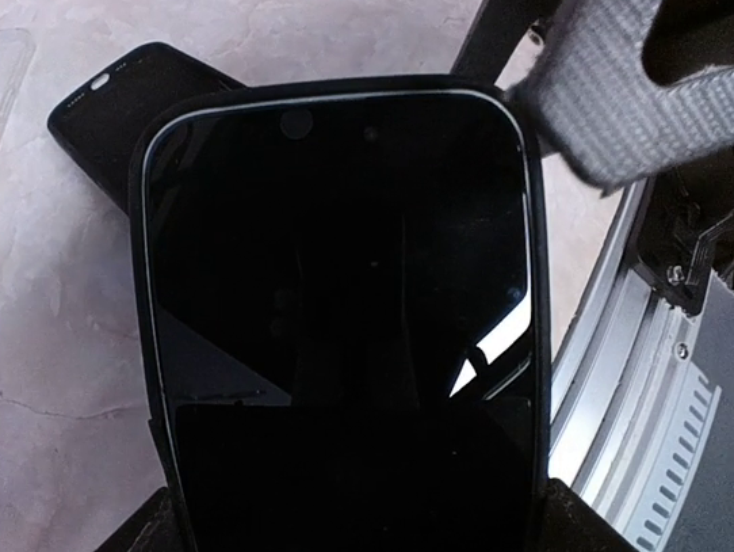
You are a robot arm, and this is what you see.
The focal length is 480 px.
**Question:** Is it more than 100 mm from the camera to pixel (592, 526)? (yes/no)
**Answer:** no

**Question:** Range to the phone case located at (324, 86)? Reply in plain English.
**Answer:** 78 mm from the camera.

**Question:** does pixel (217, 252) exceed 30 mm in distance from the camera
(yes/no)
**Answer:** yes

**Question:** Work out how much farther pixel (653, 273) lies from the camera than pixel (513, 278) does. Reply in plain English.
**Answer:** Pixel (653, 273) is farther by 171 mm.

